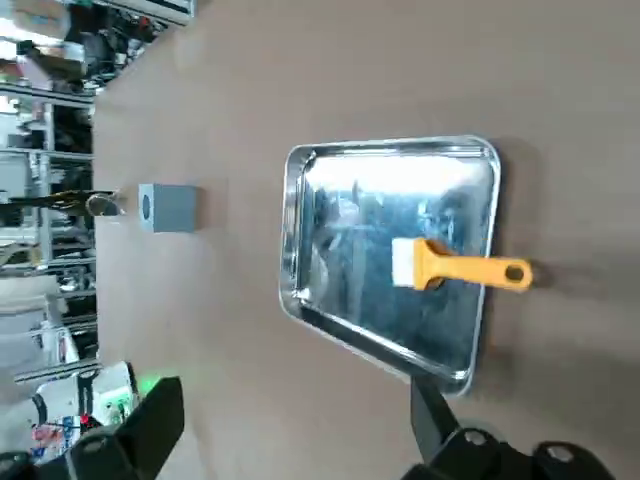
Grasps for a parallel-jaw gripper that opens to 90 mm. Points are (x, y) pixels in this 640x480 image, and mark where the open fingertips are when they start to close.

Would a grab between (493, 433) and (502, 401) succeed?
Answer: No

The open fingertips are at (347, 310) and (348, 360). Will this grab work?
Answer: Yes

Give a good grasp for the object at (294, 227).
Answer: [[340, 355], [347, 310]]

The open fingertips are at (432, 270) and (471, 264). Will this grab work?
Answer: No

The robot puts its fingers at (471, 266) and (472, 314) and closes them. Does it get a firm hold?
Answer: No

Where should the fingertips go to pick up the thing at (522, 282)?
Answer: [[462, 290], [465, 240]]

